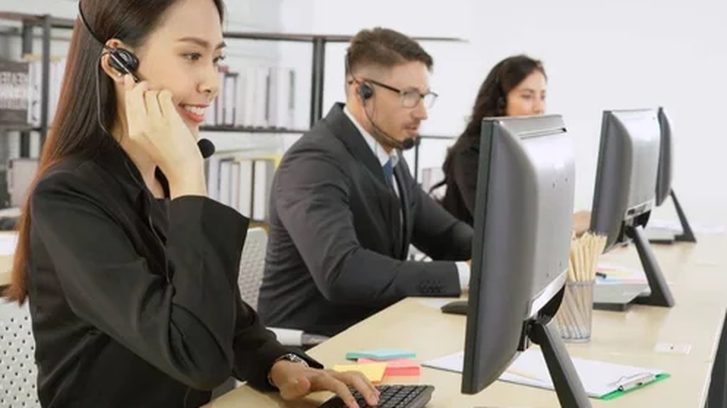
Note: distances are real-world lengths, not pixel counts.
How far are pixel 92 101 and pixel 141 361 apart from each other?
1.21 ft

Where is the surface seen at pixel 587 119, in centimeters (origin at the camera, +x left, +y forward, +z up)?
(-135, 697, 51)

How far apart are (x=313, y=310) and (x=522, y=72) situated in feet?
5.52

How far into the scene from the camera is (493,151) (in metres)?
1.25

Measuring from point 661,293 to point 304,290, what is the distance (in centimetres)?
86

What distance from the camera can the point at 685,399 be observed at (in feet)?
5.77

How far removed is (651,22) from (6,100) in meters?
3.82

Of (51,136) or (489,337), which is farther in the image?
(51,136)

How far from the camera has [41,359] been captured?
5.25 ft

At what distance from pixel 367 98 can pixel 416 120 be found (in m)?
0.16

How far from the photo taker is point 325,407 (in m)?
1.57

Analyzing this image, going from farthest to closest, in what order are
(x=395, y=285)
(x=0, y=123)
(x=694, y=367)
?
1. (x=0, y=123)
2. (x=395, y=285)
3. (x=694, y=367)

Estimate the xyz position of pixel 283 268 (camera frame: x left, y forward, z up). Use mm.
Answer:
(202, 2878, -161)

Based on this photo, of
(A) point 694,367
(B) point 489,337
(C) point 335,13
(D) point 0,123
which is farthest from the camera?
(C) point 335,13

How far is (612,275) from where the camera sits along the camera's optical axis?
295 centimetres

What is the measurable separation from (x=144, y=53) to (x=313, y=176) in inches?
47.6

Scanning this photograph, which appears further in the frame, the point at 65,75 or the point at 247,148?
the point at 247,148

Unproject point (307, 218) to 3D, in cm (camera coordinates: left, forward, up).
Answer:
(13, 272, -3)

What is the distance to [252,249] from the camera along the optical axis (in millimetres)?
3107

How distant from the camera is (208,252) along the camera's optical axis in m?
1.51

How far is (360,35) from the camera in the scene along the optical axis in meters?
3.24

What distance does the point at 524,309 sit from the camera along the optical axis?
135cm

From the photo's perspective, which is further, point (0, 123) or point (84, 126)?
point (0, 123)
